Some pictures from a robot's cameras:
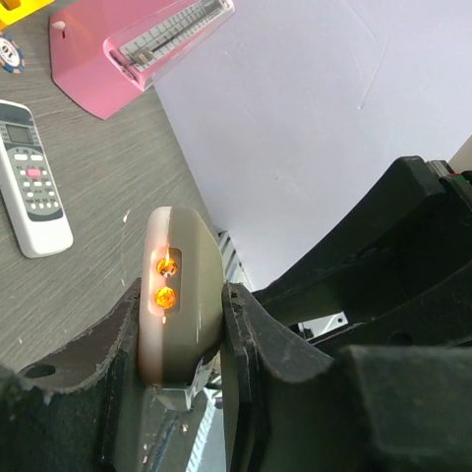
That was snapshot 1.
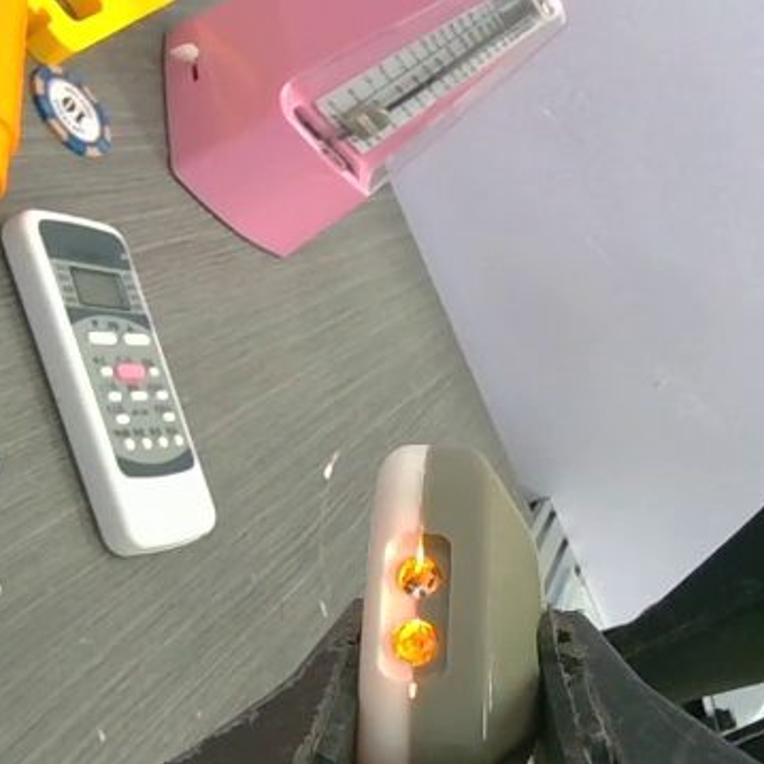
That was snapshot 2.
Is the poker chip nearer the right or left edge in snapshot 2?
left

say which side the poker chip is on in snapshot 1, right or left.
left

